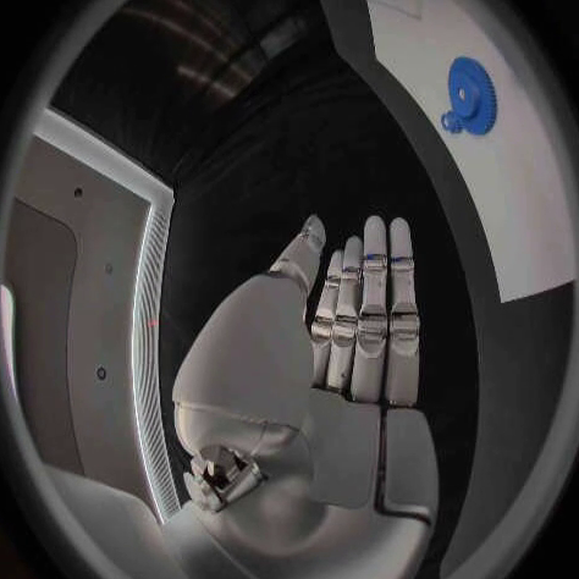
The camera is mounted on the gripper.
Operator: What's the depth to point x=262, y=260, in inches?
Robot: From the viewpoint of this photo, point x=262, y=260 is 31.0 inches away.
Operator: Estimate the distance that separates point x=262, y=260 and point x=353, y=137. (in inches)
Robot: In the real scene, point x=262, y=260 and point x=353, y=137 are separated by 25.3 inches, point to point.
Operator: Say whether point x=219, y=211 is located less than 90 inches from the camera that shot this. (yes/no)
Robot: yes
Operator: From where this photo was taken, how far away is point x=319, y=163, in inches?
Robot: The z-distance from the camera to point x=319, y=163 is 26.9 inches.
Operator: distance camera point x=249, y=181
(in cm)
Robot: The distance between the lens and point x=249, y=181 is 88.4 centimetres.
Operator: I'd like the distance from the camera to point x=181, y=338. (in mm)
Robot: From the viewpoint of this photo, point x=181, y=338 is 1099 millimetres away.
